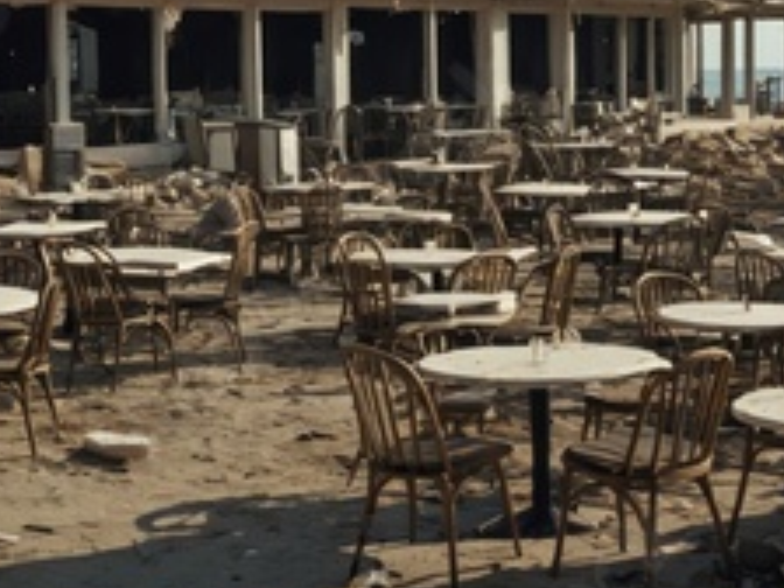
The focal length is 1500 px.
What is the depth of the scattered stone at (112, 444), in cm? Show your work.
Edges: (80, 443), (151, 450)
Real size ≈ 33.5 cm
Size in the image = sqrt((151 - 80)^2 + (450 - 443)^2) = 71 px
Depth = focal length * real size / size in the image = 1500 * 33.5 / 71 = 707.7 cm
